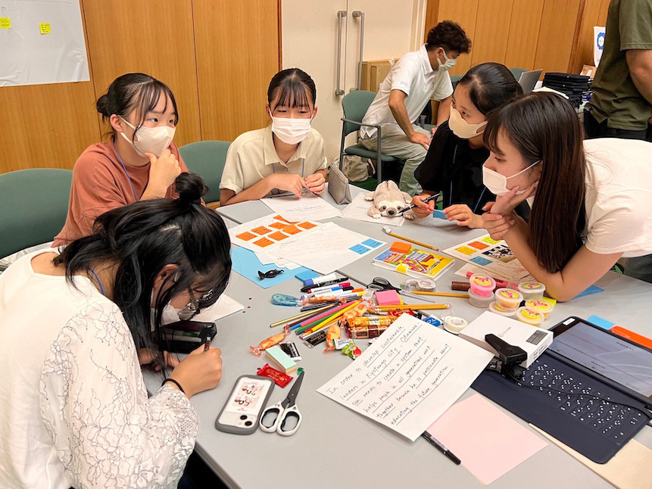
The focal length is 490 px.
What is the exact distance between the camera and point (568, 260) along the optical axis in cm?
139

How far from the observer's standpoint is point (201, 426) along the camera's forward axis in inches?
36.8

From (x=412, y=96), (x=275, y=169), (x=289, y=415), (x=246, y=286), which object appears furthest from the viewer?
(x=412, y=96)

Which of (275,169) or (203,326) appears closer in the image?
(203,326)

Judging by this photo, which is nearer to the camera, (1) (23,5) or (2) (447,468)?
(2) (447,468)

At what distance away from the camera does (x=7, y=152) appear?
2.61m

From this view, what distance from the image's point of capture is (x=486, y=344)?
44.3 inches

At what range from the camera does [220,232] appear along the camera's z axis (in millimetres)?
970

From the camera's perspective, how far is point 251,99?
3.60m

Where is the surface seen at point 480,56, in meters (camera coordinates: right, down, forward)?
(1.69, -2.06, 5.37)

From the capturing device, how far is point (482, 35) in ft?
17.4

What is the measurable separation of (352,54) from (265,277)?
12.1 feet

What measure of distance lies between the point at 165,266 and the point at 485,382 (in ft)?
2.29

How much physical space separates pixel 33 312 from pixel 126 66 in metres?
2.50

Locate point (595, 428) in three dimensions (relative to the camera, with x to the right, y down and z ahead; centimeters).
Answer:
(50, 35, 92)

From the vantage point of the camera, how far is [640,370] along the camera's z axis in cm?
107

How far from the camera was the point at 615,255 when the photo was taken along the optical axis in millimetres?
1291

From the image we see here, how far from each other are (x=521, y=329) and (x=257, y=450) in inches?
26.3

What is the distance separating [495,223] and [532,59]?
5.36 meters

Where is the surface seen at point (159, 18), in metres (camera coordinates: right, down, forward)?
(-1.02, -1.38, 2.98)

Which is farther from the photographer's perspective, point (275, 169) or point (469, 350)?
point (275, 169)

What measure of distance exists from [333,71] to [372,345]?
383 centimetres

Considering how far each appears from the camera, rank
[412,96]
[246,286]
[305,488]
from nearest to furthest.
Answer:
[305,488]
[246,286]
[412,96]
